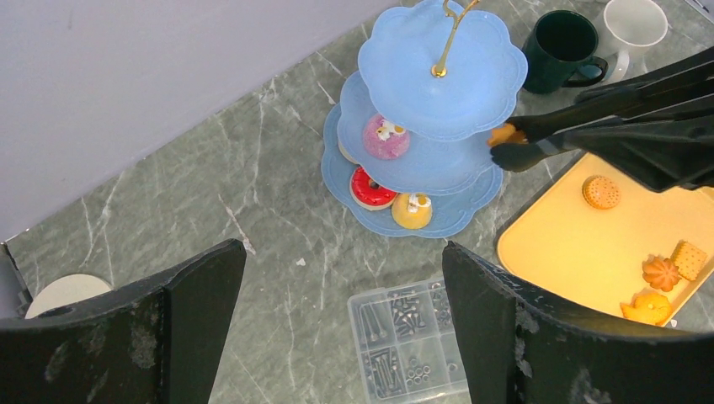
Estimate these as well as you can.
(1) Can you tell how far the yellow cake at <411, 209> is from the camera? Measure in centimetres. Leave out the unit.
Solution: 47.7
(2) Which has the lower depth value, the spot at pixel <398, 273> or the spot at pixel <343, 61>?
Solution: spot at pixel <398, 273>
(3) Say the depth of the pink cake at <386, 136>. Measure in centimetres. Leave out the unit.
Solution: 40.2
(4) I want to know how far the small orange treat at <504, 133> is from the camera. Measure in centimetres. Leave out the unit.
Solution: 35.7
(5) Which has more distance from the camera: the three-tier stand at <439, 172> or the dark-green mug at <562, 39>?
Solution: dark-green mug
